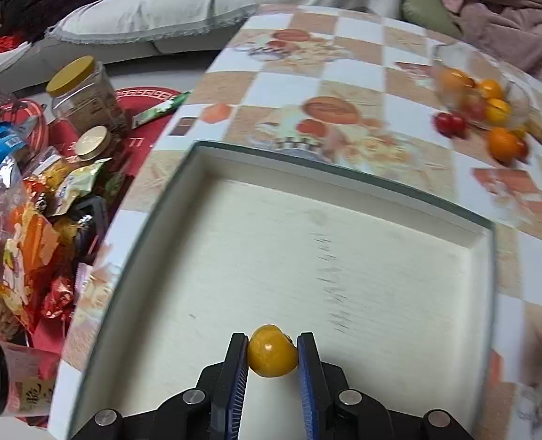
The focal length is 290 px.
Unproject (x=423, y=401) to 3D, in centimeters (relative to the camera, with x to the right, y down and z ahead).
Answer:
(9.1, 10.3, 12.9)

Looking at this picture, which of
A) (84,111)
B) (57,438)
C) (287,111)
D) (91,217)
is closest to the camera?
(57,438)

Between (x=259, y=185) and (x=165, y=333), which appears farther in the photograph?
(x=259, y=185)

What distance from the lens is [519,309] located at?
0.152 m

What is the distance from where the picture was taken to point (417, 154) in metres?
0.221

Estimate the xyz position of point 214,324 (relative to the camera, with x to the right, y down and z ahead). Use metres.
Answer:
(-0.033, 0.060, 0.159)

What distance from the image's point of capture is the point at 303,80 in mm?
276

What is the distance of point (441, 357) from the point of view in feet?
0.461

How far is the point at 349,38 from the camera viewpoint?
1.074 ft

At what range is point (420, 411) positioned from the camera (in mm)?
126

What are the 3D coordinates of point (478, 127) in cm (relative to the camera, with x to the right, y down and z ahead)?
(21.5, -10.8, 23.9)

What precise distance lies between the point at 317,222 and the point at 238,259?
0.056 metres

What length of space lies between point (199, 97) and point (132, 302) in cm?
20.8

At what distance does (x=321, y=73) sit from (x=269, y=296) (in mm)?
242

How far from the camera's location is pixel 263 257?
179 millimetres

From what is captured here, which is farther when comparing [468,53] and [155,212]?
[468,53]

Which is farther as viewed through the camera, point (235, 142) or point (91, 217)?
point (91, 217)

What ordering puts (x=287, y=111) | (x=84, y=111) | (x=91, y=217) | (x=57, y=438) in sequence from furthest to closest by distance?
1. (x=84, y=111)
2. (x=91, y=217)
3. (x=287, y=111)
4. (x=57, y=438)

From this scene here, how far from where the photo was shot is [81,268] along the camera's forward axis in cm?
33.0

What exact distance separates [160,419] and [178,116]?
260 millimetres

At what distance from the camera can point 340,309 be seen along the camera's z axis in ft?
0.525

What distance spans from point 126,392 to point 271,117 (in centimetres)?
23.9

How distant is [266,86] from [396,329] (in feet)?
0.804
